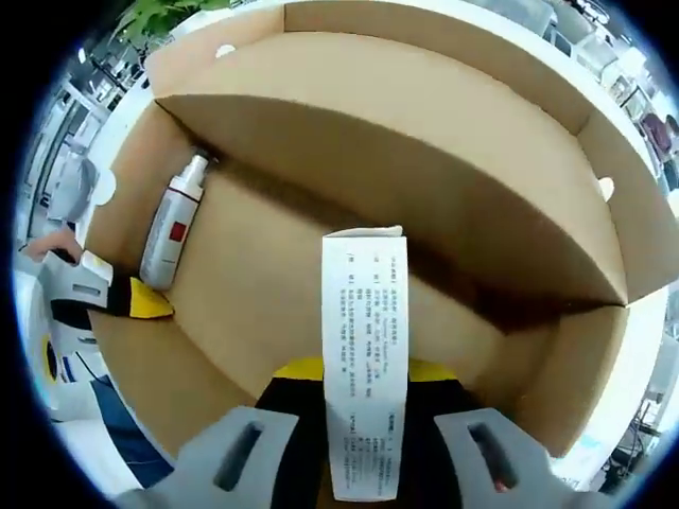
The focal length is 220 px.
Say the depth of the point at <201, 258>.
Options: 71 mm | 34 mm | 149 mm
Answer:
149 mm
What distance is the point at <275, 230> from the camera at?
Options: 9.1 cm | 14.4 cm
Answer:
14.4 cm
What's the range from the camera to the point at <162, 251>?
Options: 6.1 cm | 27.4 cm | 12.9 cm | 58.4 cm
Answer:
12.9 cm
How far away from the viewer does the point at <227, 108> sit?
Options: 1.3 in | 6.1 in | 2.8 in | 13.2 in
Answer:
2.8 in
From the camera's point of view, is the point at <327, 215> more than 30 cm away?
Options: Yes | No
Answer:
No
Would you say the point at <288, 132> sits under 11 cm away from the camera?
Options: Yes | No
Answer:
Yes
